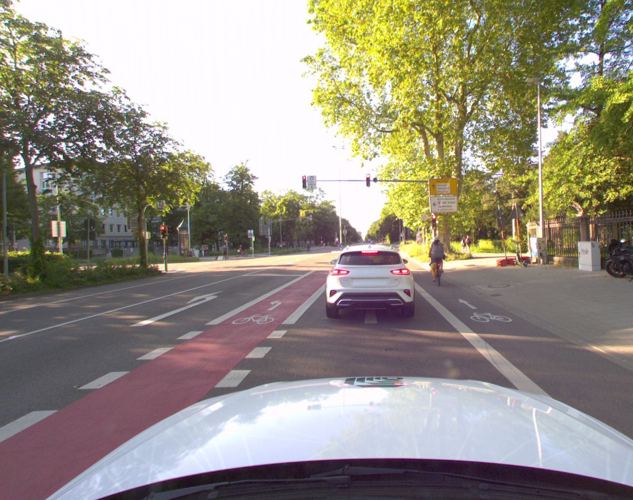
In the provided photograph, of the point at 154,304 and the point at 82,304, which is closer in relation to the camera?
the point at 154,304

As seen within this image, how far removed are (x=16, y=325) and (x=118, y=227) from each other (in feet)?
269

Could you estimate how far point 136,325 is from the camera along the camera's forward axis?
763 centimetres

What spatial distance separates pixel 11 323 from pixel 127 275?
12.7m

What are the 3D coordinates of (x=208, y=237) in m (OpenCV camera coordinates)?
(-18.34, -2.32, 66.33)

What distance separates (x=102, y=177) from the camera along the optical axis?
20.1 meters

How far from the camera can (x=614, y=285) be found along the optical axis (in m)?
8.40

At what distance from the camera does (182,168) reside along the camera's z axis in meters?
23.1

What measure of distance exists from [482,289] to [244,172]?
196 feet

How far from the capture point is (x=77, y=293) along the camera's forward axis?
1504 cm

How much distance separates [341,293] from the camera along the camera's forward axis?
22.6ft

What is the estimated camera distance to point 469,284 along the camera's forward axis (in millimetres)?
11720

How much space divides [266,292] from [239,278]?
5.25m

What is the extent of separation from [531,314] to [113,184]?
21.3 metres

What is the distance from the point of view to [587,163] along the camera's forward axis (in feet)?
47.2

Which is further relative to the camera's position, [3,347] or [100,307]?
[100,307]

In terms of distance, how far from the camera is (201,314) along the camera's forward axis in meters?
8.44

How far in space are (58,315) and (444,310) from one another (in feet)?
29.3

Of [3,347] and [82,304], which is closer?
[3,347]

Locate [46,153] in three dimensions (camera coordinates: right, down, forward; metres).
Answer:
(-9.77, -3.57, 14.80)

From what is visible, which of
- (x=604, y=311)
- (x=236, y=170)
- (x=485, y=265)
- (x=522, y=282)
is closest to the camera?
(x=604, y=311)

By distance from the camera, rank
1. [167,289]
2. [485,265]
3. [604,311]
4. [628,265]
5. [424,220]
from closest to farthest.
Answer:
[604,311]
[628,265]
[167,289]
[485,265]
[424,220]

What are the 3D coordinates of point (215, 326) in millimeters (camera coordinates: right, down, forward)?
(-1816, 1405, 7105)
